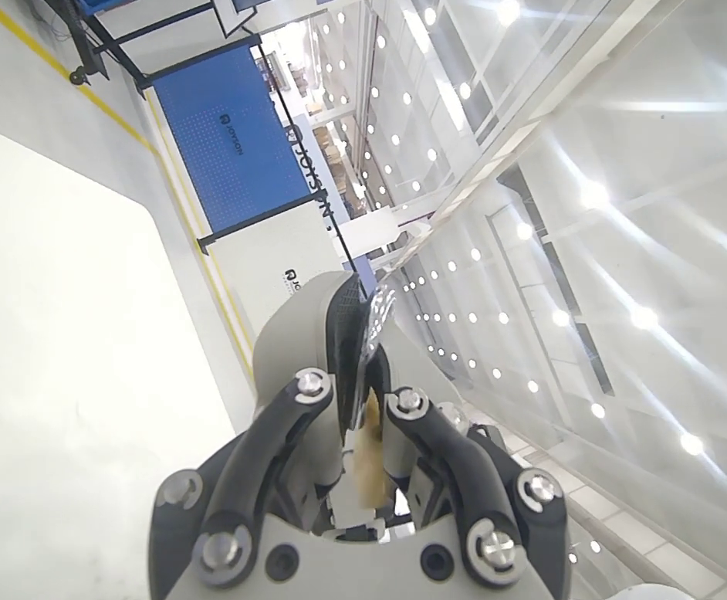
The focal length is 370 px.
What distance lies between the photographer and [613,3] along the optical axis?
4.717 m

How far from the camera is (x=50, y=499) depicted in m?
0.271

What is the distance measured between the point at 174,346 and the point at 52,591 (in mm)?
368

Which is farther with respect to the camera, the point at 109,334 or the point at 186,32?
the point at 186,32

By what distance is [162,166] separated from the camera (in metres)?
2.950

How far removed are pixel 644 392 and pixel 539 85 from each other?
6.299m

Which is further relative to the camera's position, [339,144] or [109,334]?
[339,144]

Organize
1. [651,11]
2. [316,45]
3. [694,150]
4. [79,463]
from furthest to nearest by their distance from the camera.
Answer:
[316,45] > [694,150] > [651,11] > [79,463]

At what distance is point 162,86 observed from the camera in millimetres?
3117

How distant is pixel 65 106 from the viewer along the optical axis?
72.19 inches

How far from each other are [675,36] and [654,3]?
87.6 centimetres

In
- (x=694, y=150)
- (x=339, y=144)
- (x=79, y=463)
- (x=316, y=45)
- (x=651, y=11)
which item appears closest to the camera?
(x=79, y=463)

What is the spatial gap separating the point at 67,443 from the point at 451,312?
37.733 ft

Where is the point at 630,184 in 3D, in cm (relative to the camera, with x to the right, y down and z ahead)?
(487.7, -211.5, 651.5)

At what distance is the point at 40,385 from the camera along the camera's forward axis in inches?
12.07

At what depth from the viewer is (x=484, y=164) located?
26.854ft

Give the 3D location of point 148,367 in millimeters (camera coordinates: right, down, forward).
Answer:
(-283, 89, 482)

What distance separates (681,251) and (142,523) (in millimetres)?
8190

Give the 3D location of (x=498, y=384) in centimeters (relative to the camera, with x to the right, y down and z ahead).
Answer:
(396.9, 248.4, 1066.0)

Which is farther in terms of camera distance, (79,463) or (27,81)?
(27,81)

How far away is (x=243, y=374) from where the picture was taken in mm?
3046

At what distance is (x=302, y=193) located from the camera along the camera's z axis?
313.9 cm

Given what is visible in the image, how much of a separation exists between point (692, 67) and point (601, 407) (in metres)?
6.644
